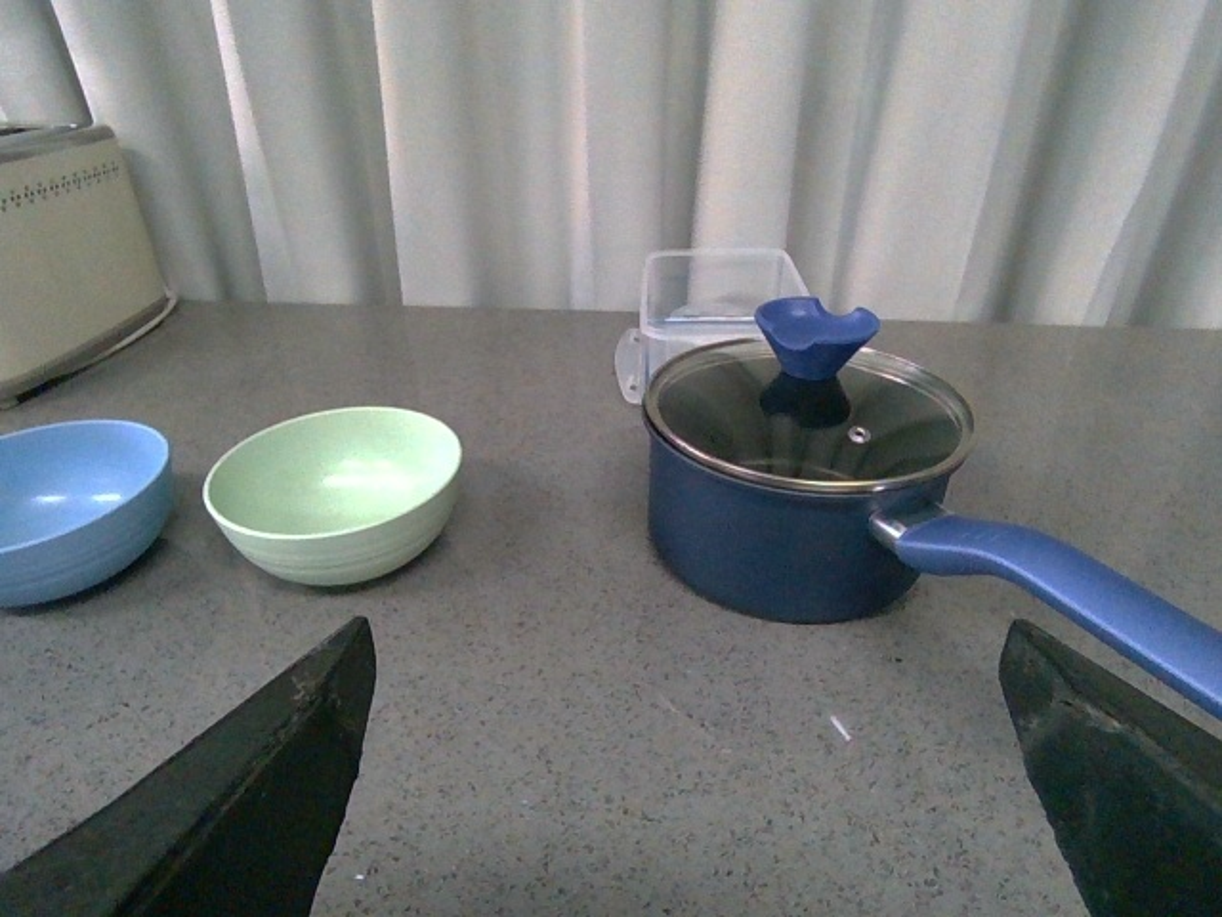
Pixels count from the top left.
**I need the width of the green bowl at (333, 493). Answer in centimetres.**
about 12.6 cm

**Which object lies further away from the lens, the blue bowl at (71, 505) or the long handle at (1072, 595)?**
the blue bowl

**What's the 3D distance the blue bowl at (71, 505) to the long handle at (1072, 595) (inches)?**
about 20.3 in

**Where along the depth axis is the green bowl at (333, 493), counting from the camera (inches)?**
about 18.1 in

